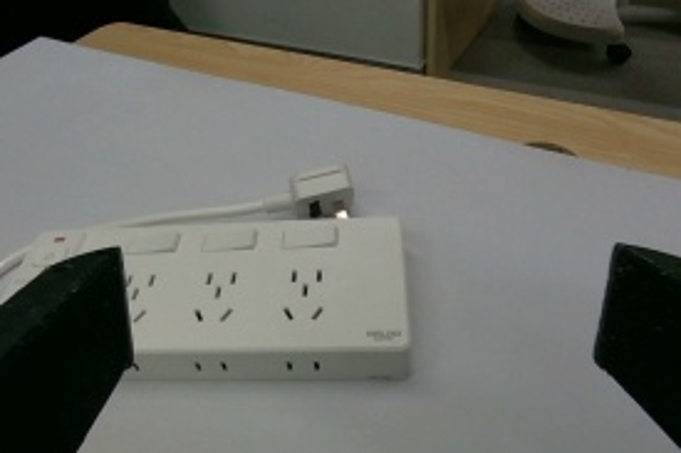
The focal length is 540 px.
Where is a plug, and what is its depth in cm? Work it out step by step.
Pixel: (323, 186)
Endpoints: (293, 191), (352, 191)
Size in pixels = 352 - 293 = 59 px
True size ≈ 3.4 cm
Distance from the camera = focal length * true size / size in pixels = 540 * 3.4 / 59 = 31.1 cm
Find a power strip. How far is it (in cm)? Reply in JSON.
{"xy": [268, 300], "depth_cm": 26.0}
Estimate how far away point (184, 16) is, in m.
1.747
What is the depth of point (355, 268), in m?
0.268
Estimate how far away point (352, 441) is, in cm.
23.0
